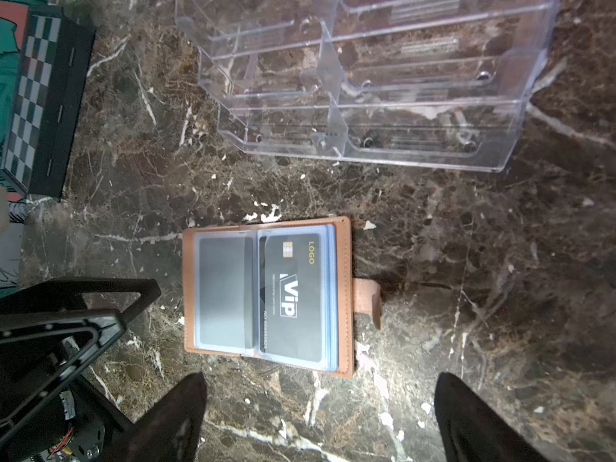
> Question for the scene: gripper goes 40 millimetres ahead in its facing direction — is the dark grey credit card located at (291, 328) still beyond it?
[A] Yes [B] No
[A] Yes
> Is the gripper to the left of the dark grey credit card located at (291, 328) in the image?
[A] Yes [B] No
[B] No
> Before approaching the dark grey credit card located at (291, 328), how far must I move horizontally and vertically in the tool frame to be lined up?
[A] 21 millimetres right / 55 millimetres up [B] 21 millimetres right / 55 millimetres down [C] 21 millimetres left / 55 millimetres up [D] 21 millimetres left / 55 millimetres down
[D] 21 millimetres left / 55 millimetres down
